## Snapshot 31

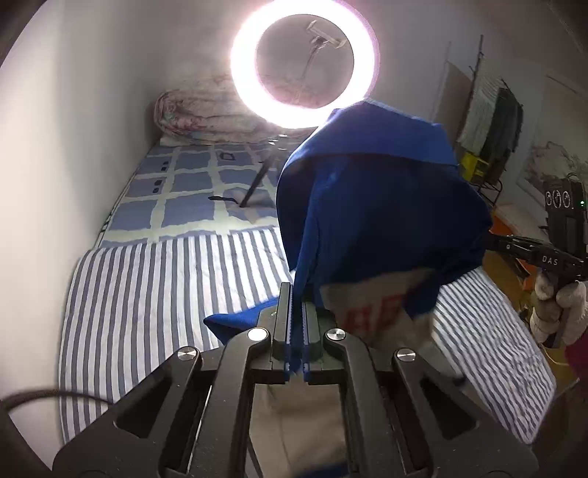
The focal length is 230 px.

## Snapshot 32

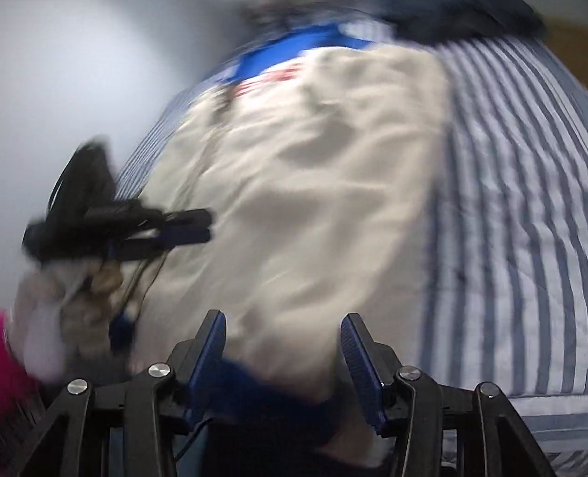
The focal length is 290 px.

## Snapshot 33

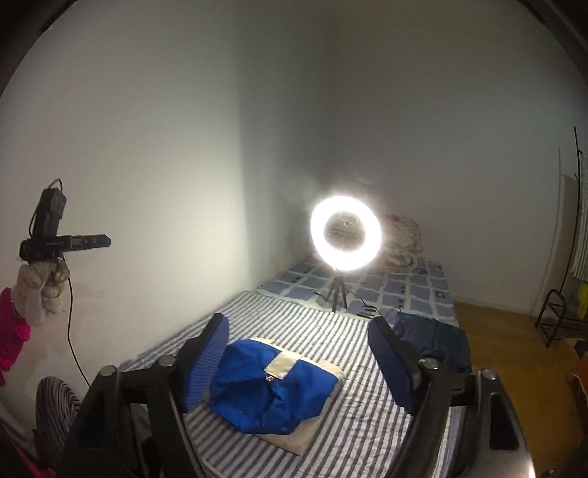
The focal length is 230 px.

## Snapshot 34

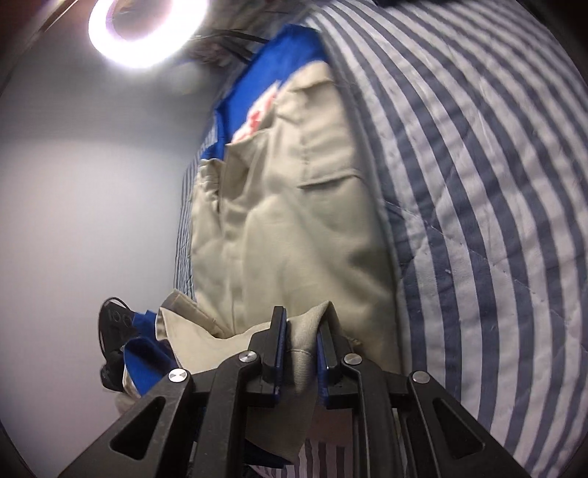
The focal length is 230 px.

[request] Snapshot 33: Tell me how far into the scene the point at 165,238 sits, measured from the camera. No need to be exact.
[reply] 66 centimeters
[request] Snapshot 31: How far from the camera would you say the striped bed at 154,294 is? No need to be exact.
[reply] 31 centimeters
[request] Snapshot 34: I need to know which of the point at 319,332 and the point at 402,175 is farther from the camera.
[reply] the point at 402,175
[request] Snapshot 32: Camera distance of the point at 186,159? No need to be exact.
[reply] 41 centimeters
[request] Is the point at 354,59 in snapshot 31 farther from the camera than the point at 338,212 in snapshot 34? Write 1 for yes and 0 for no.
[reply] 1
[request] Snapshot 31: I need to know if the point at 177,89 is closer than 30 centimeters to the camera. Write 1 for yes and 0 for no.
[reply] 0
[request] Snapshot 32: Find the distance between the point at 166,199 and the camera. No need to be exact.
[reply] 37 centimeters
